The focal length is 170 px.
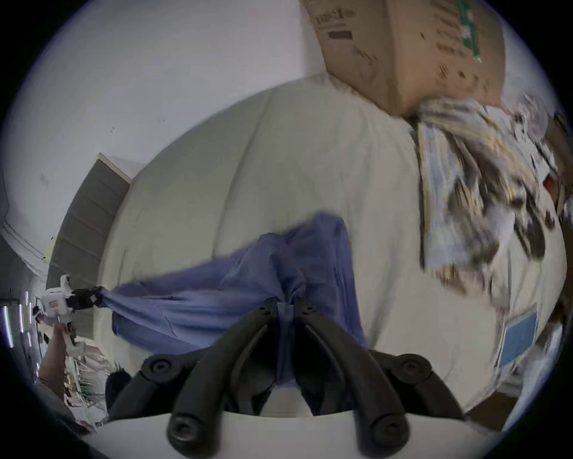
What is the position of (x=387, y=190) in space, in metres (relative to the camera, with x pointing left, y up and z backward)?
(-0.171, 0.066, -0.251)

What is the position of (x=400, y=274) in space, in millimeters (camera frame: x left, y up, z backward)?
(-155, -60, -193)

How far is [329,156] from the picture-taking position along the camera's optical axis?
32.4cm

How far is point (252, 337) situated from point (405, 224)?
25.5 cm

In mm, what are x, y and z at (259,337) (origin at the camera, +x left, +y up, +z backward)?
(12, -49, -66)

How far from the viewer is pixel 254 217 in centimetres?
30.7

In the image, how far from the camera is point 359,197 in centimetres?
26.1

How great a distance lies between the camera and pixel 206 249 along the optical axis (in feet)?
1.02

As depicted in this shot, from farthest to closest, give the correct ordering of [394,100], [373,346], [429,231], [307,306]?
[394,100] → [429,231] → [373,346] → [307,306]

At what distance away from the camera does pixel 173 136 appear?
0.80 m

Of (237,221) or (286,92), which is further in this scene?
(286,92)

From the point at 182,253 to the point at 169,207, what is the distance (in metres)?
0.22

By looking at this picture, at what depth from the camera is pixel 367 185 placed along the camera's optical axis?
267mm

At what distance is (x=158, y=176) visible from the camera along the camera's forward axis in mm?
662

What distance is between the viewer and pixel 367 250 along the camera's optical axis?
0.728ft

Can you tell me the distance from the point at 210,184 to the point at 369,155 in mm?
388

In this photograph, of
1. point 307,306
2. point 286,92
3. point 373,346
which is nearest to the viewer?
point 307,306

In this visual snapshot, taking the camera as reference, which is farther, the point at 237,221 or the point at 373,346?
the point at 237,221

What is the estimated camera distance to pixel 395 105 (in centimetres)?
30.4

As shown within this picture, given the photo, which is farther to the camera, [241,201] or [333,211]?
[241,201]

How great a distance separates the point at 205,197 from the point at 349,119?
430 millimetres

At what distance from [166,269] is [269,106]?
66.6 centimetres

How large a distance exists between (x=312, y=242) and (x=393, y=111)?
1.411ft
